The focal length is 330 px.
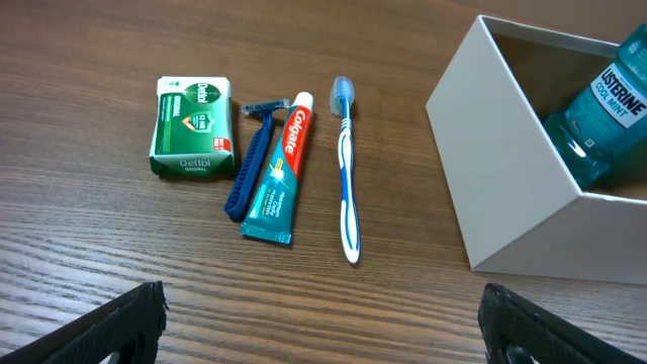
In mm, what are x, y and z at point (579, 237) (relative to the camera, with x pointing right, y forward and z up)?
(157, 200, -33)

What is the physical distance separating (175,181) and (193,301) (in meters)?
0.091

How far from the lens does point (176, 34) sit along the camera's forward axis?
0.347 meters

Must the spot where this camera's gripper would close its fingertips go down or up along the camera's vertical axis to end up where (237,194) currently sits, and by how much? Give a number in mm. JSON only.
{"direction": "up", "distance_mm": 25}

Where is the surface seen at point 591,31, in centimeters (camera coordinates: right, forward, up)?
(48.1, 58.4, 27.2)

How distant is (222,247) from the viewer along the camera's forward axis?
0.220 m

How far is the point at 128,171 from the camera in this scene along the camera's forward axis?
0.239m

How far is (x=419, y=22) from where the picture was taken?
0.474 m

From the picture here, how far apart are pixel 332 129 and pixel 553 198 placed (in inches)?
7.23

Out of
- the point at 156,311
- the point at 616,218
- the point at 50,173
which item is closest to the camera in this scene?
the point at 156,311

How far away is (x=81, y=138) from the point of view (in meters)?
0.248

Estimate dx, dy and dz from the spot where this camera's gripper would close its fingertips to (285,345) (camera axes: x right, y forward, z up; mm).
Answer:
(-22, 98, -62)

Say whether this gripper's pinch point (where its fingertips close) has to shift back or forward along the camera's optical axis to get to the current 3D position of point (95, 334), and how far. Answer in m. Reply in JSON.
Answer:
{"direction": "back", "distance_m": 0.027}

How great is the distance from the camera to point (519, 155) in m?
0.209

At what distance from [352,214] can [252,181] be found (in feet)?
0.255

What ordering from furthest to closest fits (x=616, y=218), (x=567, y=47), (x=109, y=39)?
(x=109, y=39) > (x=567, y=47) > (x=616, y=218)

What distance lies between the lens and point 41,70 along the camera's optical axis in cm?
28.1

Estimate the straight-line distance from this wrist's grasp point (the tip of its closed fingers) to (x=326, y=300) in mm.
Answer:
125

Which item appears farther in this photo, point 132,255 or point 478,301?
point 478,301

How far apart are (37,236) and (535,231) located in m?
0.303

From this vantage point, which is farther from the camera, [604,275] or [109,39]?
[109,39]

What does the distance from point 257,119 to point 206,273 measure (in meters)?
0.144

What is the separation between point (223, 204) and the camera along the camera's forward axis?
0.783ft

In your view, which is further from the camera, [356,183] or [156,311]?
[356,183]

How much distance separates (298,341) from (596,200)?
18.0 centimetres

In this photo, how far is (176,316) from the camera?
19.0 cm

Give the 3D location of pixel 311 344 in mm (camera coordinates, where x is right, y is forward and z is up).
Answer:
(-8, 196, -97)
